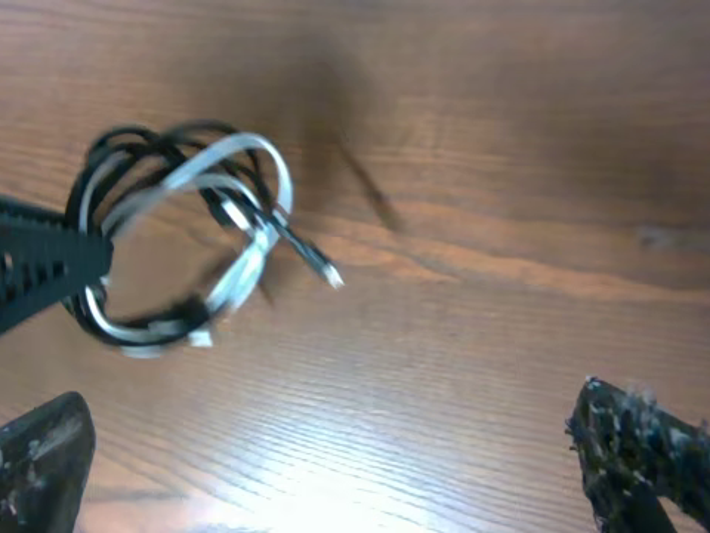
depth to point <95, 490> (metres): 0.354
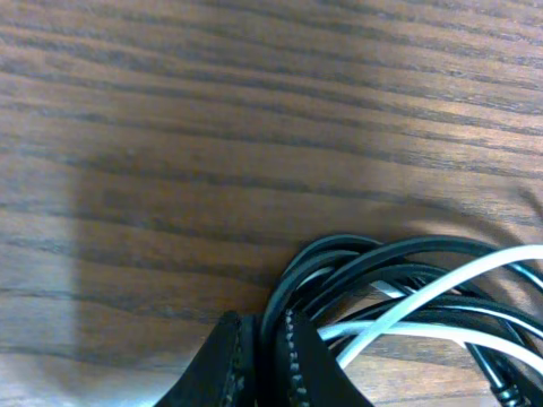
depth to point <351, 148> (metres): 0.105
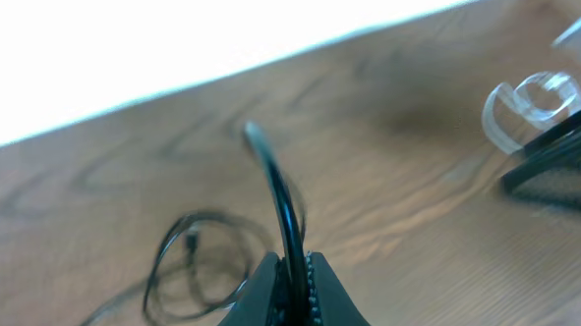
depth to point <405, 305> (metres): 0.384
